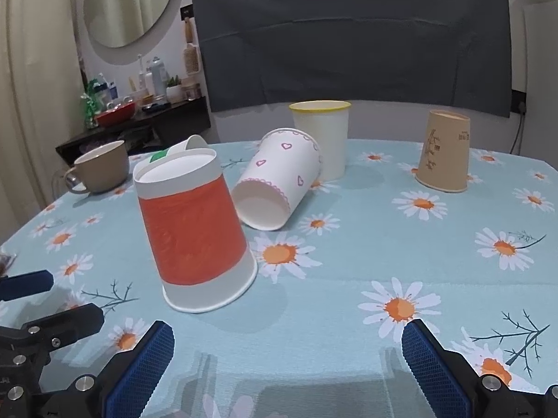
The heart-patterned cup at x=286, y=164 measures 2 inches across.
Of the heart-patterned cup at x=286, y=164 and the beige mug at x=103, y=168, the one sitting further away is the beige mug.
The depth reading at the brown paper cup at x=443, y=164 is 11 inches.
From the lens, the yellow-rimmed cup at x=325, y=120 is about 11 inches away.
